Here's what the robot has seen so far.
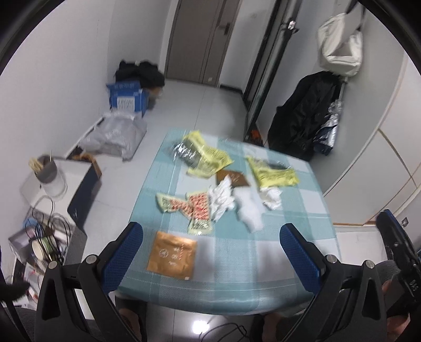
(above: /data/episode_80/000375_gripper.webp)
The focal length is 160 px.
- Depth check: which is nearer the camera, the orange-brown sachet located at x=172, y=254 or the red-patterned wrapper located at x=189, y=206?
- the orange-brown sachet
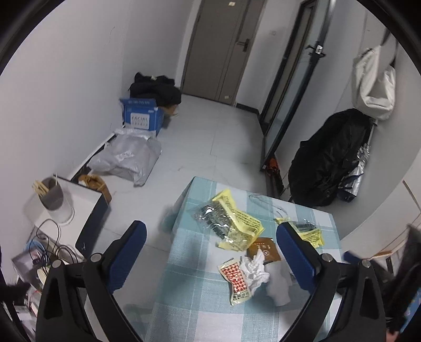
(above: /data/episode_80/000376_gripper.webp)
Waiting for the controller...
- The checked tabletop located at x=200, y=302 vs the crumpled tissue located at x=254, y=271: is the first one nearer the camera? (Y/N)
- Y
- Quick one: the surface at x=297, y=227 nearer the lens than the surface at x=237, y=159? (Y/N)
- Y
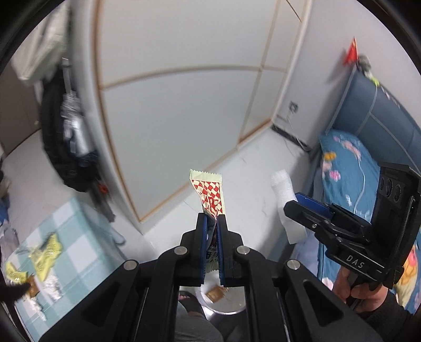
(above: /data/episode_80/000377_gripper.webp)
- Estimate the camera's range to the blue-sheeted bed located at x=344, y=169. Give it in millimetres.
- 553mm
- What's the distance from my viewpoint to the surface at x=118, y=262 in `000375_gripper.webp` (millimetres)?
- 70mm
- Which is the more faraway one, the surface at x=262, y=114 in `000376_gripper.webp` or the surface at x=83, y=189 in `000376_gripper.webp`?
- the surface at x=262, y=114 in `000376_gripper.webp`
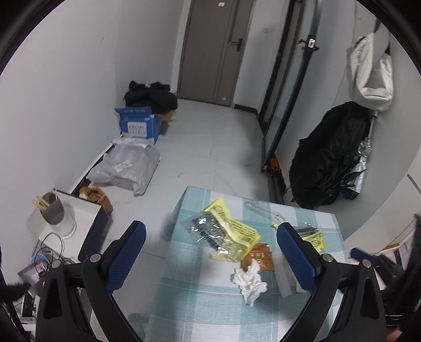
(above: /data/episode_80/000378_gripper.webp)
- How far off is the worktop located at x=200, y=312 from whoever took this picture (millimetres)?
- 186mm
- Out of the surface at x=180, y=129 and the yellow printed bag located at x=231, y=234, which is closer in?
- the yellow printed bag located at x=231, y=234
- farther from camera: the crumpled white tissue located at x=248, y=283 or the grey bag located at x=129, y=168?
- the grey bag
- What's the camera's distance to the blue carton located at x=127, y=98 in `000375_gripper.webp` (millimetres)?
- 1016mm
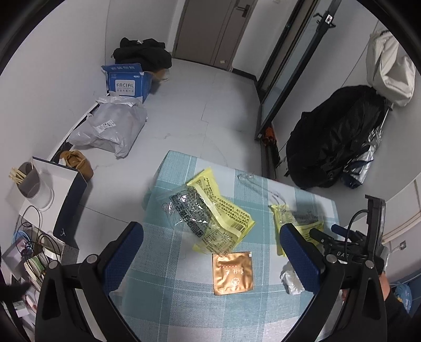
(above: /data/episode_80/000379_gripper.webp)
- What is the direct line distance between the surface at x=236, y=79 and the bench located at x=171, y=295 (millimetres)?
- 2174mm
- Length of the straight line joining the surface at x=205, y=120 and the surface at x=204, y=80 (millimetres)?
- 757mm
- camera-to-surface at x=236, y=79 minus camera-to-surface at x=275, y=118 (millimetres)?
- 661mm
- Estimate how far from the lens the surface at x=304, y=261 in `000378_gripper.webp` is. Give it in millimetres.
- 66mm
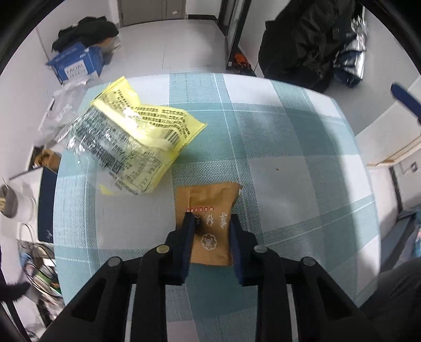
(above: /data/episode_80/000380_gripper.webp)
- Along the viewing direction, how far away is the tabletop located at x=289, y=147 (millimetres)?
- 166mm
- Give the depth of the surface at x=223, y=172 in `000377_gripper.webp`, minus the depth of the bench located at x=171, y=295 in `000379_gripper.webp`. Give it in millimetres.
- 947mm
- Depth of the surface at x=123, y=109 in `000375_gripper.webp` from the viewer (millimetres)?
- 1074mm
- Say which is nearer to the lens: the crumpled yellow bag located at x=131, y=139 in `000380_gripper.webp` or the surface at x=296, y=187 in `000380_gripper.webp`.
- the crumpled yellow bag located at x=131, y=139 in `000380_gripper.webp`
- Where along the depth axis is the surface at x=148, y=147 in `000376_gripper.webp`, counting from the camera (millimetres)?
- 909mm
